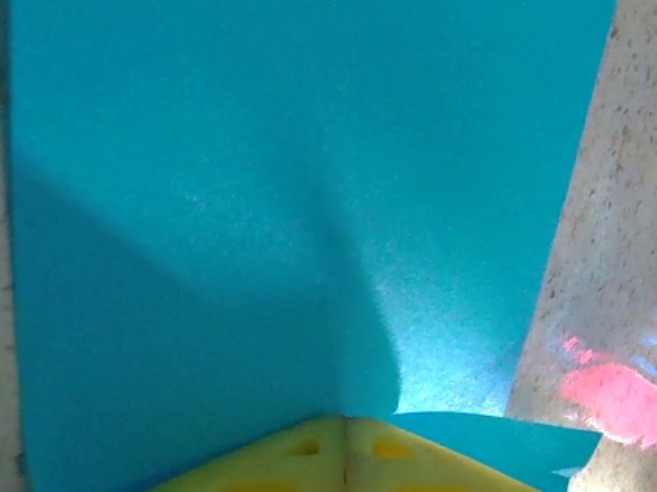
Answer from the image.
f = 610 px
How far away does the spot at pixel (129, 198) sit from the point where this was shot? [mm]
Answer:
Estimated at 62 millimetres.
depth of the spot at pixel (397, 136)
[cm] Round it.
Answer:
I'd say 9 centimetres.
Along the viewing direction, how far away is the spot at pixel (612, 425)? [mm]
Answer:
Maybe 206 millimetres.
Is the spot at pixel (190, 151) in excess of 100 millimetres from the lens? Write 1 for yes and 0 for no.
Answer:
0
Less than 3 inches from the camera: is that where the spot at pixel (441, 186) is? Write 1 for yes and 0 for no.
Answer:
0
